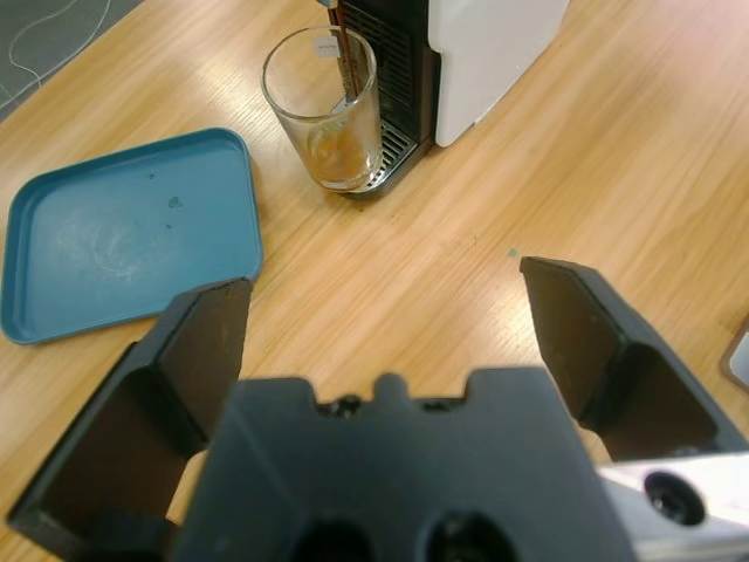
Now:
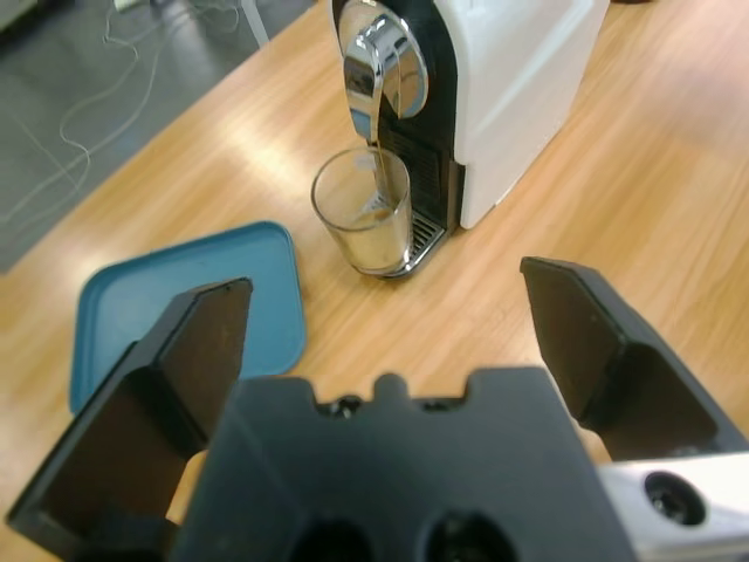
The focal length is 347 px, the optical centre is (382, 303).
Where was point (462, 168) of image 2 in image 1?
[438, 56]
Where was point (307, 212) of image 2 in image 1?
[265, 121]
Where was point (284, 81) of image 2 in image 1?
out of view
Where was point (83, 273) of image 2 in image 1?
[16, 185]
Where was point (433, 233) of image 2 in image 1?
[405, 147]
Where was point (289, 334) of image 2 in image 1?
[245, 254]
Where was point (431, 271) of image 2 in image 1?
[401, 192]
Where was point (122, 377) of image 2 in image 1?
on the gripper
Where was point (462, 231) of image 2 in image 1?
[437, 149]
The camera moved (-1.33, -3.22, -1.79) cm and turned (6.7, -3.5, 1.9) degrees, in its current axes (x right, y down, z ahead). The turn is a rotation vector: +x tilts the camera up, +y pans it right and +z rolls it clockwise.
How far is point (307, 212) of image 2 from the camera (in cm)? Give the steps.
Same point in image 1: (265, 121)
Lens distortion: small
Without the rotation = (265, 121) rotated by (-6.7, 3.5, -1.9) degrees = (289, 176)
Parallax in y = 176 - 212 = -36 px
Pixels from centre = 176 - 303 = -127 px
Depth = (focal length * move down - pixels from centre * move ahead) / parallax = (347 * (-3.22) - (-127) * (-1.79)) / (-36) = (-1117.34 - 227.33) / (-36) = -1344.67 / (-36) = 37.4 cm
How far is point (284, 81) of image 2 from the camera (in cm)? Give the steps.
Same point in image 1: out of view, so can't triangulate
Depth by eye ~ 46.5 cm
